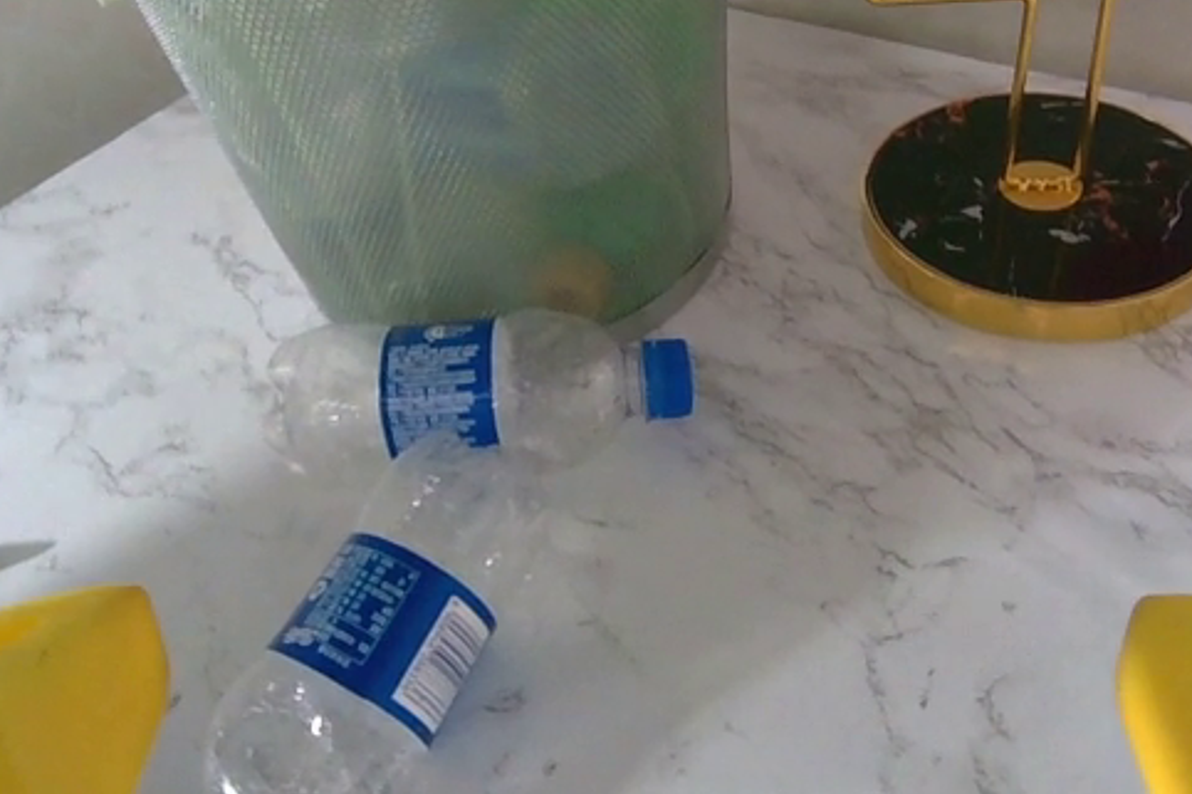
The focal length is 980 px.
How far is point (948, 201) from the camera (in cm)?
43.5
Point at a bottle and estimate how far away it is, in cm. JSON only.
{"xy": [320, 735], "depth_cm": 26.4}
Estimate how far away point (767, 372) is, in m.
0.402
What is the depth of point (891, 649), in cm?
30.8
